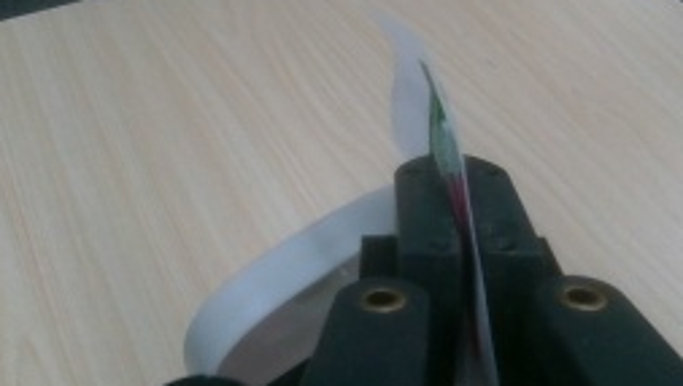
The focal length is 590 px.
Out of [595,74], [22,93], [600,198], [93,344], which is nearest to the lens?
[93,344]

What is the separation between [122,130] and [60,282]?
0.10 metres

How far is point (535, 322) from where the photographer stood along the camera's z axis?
0.07m

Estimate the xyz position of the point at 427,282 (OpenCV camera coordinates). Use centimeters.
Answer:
(1.2, 1.2, 8.0)

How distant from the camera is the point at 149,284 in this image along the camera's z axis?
31.0cm

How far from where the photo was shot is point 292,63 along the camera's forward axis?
0.40 metres

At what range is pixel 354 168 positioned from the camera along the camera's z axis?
0.36 meters

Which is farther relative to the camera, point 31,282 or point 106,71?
point 106,71

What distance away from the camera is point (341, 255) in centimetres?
9.7

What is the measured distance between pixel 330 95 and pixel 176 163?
0.11 metres

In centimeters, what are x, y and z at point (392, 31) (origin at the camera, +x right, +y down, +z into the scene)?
(3.8, -11.9, 42.4)

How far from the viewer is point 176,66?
397 mm

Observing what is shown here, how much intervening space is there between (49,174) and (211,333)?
0.913 feet

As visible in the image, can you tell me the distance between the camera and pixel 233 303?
0.11 meters

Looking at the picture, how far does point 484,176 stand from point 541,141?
0.29 m

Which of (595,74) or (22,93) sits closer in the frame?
(22,93)

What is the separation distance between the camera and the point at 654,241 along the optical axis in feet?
1.09

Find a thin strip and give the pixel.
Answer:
[433,114]
